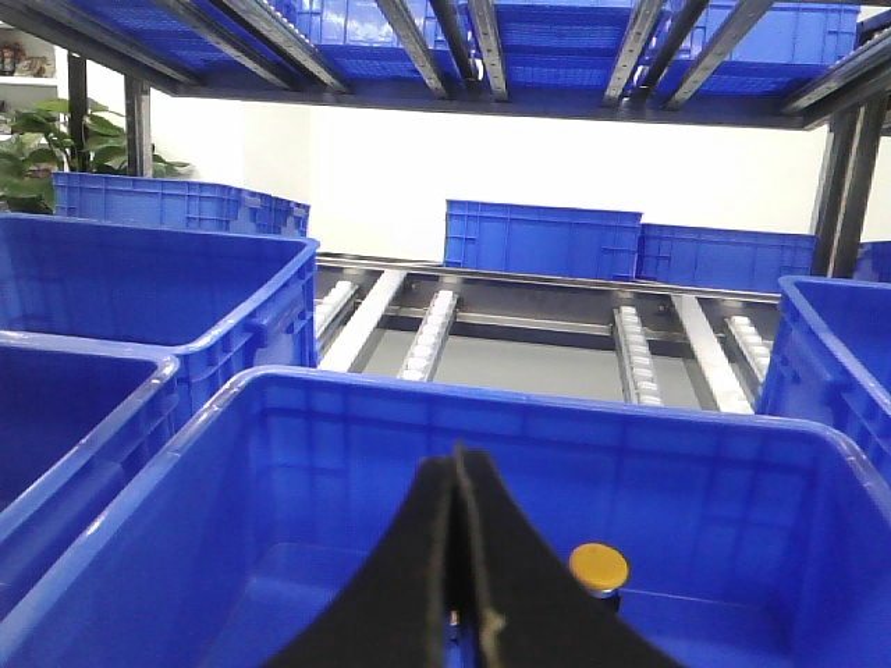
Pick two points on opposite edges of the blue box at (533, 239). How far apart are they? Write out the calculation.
Physical size ≈ 41.4 cm
Opposite edges: (446, 234), (637, 246)
Size in pixels = √((637 − 446)² + (246 − 234)²) = 191 px
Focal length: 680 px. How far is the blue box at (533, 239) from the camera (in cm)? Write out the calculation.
Distance from the camera = focal length × physical size / size in pixels = 680 × 41.4 / 191 = 147.4 cm
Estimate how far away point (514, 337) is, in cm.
116.1
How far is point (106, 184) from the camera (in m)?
1.643
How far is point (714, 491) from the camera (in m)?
0.491
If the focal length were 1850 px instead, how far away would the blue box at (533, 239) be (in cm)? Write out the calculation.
Distance from the camera = focal length × physical size / size in pixels = 1850 × 41.4 / 191 = 401.0 cm
